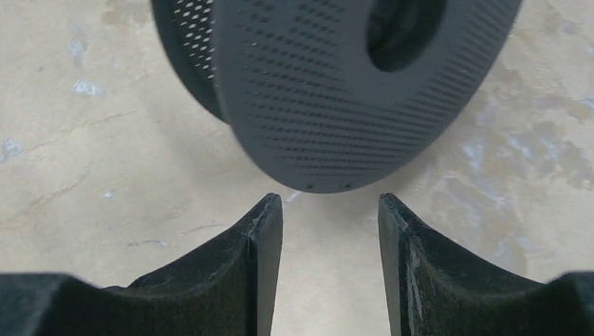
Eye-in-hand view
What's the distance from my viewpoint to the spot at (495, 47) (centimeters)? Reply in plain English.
The z-distance from the camera to the spot at (495, 47) is 24 centimeters.
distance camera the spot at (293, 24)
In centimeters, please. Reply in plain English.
The camera sees the spot at (293, 24) at a depth of 15 centimeters.
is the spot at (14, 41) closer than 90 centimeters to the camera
yes
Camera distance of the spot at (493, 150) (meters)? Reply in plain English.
The spot at (493, 150) appears at a camera distance of 0.29 meters.
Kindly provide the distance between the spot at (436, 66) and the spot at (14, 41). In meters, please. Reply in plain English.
As the crow flies, the spot at (436, 66) to the spot at (14, 41) is 0.33 meters.
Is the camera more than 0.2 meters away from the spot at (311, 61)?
no
